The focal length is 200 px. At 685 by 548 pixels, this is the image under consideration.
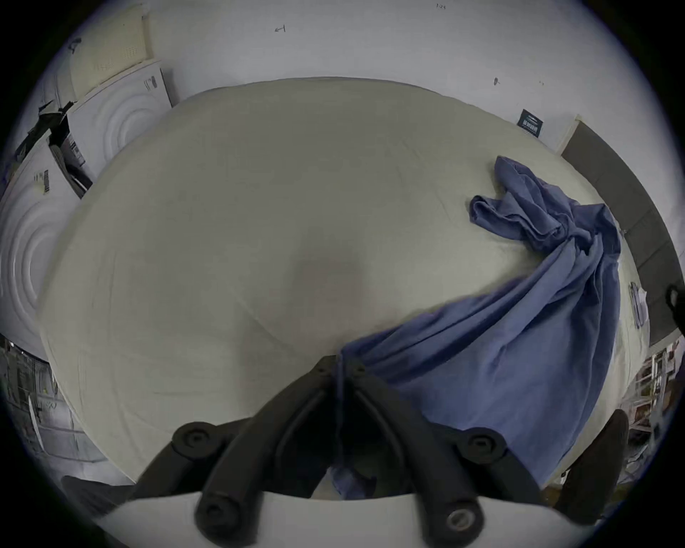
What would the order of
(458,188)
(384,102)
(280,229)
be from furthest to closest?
1. (384,102)
2. (458,188)
3. (280,229)

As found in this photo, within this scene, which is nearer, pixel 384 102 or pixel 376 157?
pixel 376 157

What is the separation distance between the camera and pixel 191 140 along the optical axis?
9.49 inches

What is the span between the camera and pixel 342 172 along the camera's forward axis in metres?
0.180

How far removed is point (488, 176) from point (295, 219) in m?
0.260

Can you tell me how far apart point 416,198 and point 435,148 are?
131 mm

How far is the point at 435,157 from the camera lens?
21.2 cm

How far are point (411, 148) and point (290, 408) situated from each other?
28.3 cm

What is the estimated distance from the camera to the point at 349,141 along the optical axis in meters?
0.215

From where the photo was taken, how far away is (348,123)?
0.810 ft

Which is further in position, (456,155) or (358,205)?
(456,155)

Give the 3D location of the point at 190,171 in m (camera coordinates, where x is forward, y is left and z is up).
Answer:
(0.186, 0.193, 0.131)

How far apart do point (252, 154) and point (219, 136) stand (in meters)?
0.124

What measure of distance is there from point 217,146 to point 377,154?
0.735 feet

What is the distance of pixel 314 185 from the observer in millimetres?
169

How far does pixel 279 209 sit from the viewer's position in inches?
6.05

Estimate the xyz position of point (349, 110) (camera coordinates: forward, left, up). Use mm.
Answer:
(283, -11, 292)

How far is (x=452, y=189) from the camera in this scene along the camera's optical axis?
0.182m

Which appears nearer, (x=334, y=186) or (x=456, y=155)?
(x=334, y=186)

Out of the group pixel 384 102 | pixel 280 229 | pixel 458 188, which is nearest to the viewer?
pixel 280 229

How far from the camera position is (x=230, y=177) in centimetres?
17.5

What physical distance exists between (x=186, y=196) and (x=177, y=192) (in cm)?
2.4

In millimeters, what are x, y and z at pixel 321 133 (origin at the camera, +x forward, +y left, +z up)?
(225, 28, 187)
